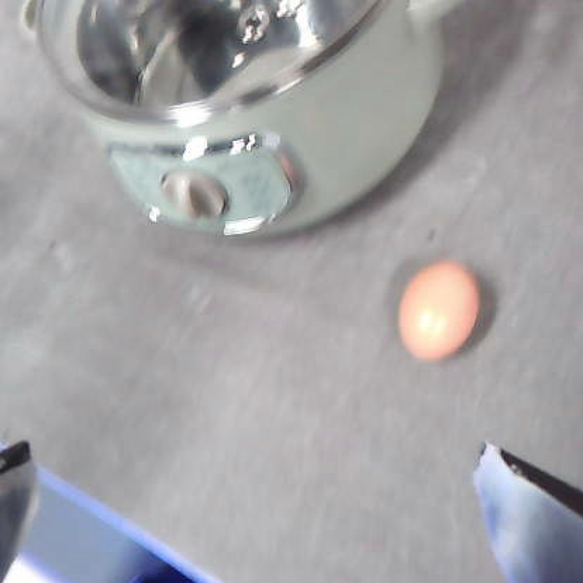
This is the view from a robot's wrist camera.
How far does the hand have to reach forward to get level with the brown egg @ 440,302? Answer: 22.9 cm
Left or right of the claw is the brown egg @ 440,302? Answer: Right
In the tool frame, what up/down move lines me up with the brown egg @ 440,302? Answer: 4.1 cm down
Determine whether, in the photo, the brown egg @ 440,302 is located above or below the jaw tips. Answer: Above
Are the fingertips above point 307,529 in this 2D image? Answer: Yes
